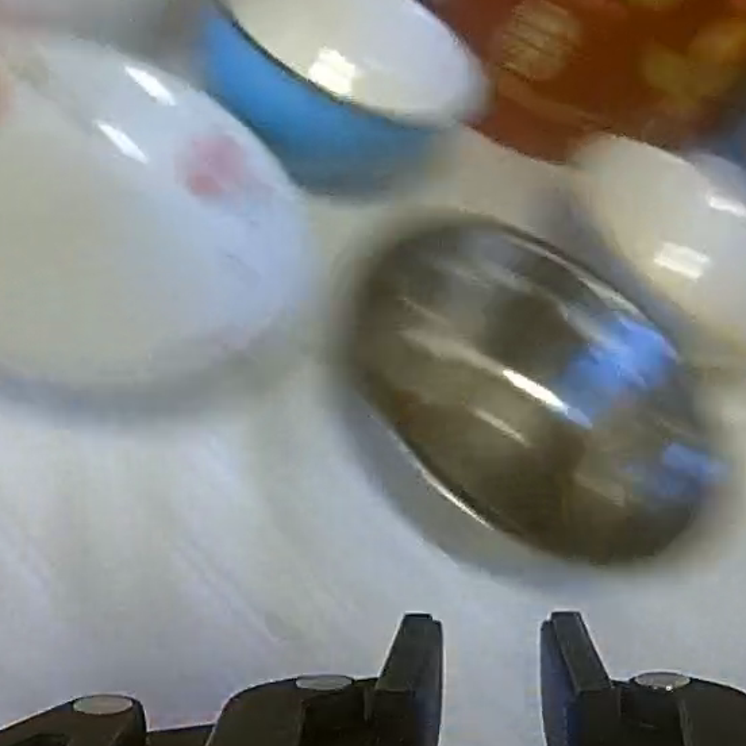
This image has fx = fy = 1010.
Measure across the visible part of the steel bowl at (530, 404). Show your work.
Physical size ~ 16.7 cm
Opposite edges: (369, 258), (697, 526)
Size in pixels = sqrt((697 - 369)**2 + (526 - 258)**2) = 424 px
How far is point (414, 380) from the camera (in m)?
0.420
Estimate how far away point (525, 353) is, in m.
0.440
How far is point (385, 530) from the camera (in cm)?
37.3
